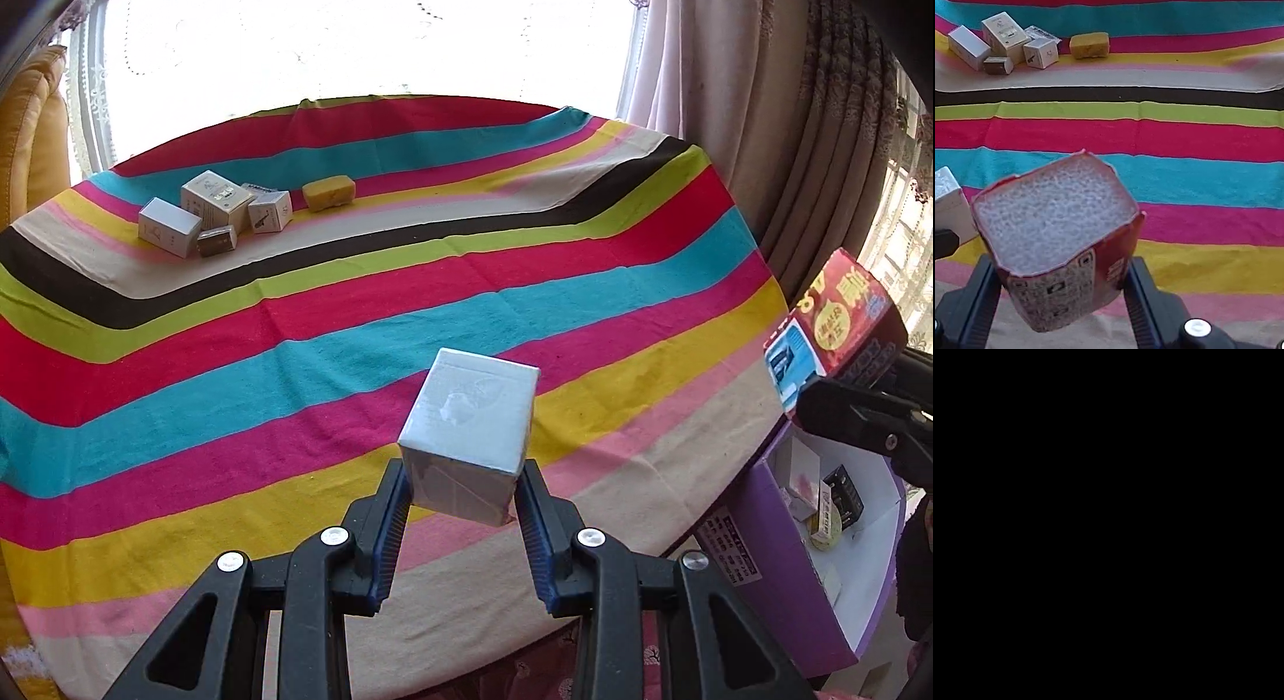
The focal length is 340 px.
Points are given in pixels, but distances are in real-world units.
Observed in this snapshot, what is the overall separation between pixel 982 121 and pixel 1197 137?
28.1cm

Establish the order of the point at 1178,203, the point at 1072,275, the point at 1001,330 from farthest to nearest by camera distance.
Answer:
the point at 1178,203 > the point at 1001,330 > the point at 1072,275

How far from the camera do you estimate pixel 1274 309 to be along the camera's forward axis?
222 mm

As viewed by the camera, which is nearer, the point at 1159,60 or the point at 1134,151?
the point at 1134,151

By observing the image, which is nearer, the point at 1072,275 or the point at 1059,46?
the point at 1072,275

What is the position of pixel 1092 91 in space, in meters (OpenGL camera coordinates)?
(-0.023, 0.119, -0.470)

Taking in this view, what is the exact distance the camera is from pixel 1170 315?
0.085 m

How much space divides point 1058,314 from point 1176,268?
0.572ft

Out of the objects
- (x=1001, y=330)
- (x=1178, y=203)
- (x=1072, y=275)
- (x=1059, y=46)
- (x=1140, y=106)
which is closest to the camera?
(x=1072, y=275)

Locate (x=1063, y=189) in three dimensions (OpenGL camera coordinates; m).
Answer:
(-0.013, -0.004, -0.091)

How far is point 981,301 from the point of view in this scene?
0.084m

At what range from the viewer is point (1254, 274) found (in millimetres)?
246

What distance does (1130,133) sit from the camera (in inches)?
15.41

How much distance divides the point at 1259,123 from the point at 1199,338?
382 mm

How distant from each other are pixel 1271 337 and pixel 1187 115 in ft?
0.932

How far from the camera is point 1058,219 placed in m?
0.085

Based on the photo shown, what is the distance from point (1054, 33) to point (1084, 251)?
58.6cm

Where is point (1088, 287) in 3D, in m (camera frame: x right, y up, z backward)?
(-0.006, -0.033, -0.095)

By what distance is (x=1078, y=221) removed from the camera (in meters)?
0.085

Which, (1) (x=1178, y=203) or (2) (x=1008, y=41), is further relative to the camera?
(2) (x=1008, y=41)

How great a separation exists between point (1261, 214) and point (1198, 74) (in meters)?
0.281

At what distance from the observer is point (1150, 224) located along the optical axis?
291mm

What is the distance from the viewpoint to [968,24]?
58.8cm
